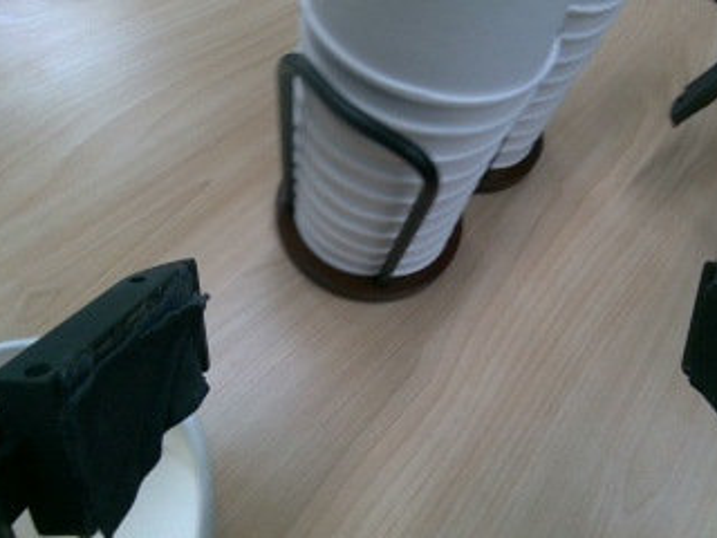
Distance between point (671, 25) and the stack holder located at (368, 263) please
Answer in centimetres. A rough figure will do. 41 centimetres
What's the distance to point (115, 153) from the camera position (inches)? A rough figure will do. 11 inches
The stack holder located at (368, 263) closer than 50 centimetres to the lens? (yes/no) yes
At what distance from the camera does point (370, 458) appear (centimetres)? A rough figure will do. 23 centimetres
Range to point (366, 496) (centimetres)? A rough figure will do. 22 centimetres
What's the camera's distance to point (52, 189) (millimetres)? 267 millimetres
